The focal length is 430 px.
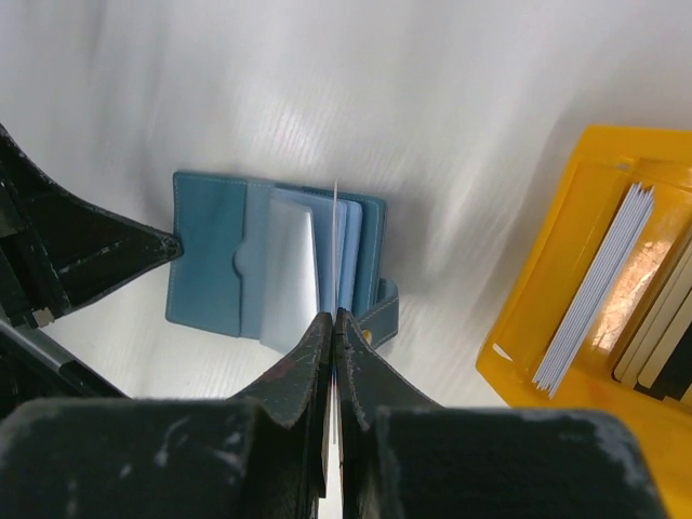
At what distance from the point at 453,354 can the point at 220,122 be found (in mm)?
199

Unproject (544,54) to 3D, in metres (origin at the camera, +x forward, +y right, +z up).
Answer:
(0.198, 0.094, 0.098)

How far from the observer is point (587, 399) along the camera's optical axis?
0.194 m

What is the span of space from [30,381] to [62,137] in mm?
208

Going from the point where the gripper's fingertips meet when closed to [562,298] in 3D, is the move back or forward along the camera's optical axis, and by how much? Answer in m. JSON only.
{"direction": "forward", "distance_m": 0.024}

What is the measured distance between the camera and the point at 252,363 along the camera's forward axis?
0.946 ft

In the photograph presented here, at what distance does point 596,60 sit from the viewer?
0.627 feet

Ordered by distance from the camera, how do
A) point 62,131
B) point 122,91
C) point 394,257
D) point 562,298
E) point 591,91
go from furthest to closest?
point 62,131 → point 122,91 → point 394,257 → point 591,91 → point 562,298

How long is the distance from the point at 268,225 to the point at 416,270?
0.089 m

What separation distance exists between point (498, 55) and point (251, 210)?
6.10 inches

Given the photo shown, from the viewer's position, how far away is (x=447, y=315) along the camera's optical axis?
23.6cm

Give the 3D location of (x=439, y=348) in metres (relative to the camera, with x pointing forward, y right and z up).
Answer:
(0.240, 0.053, -0.049)

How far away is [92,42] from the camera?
11.40 inches

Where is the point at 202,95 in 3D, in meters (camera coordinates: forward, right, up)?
(0.266, -0.090, 0.106)

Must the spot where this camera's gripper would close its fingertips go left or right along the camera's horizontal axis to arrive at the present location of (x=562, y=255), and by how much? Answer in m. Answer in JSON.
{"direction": "right", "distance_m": 0.094}

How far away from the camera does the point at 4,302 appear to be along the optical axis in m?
0.198

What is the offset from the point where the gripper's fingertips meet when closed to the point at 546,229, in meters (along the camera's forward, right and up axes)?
(0.033, 0.090, 0.035)

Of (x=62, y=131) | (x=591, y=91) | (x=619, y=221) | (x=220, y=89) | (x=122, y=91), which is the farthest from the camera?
(x=62, y=131)

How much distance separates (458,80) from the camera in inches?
8.37

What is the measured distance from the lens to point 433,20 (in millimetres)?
212

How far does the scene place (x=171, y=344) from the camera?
0.312 meters

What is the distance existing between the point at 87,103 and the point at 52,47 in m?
0.049

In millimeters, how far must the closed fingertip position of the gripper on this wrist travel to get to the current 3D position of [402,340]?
108

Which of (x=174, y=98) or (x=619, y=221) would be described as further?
(x=174, y=98)

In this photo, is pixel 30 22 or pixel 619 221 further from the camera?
pixel 30 22

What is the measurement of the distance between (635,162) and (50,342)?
43.3cm

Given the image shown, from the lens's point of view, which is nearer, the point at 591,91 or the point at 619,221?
the point at 619,221
